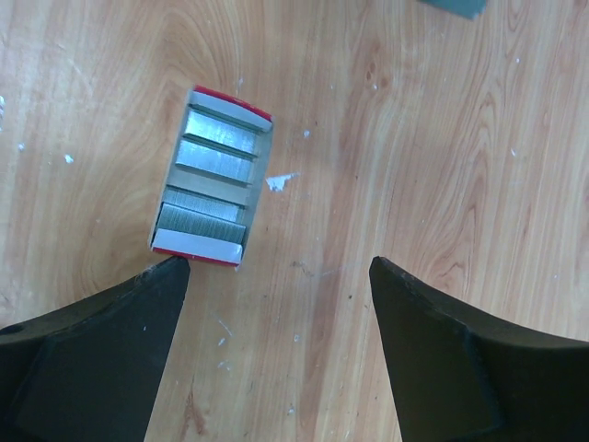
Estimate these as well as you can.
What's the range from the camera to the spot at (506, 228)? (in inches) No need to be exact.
It's roughly 10 inches from the lens.

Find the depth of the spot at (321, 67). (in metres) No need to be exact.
The spot at (321, 67) sits about 0.18 metres away.

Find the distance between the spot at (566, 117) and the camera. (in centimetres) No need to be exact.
Close to 29 centimetres.

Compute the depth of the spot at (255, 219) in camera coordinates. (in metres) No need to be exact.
I'd say 0.17 metres.

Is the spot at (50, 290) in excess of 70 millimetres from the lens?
yes

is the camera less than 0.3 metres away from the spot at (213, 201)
yes

